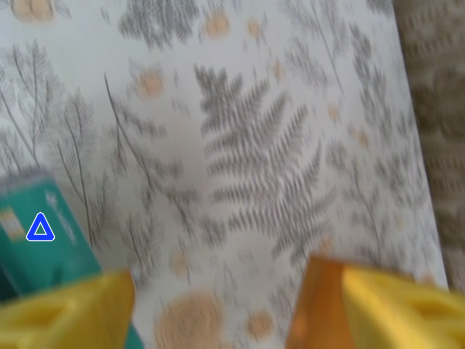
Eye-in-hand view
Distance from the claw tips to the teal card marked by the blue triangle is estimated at 0.069m.
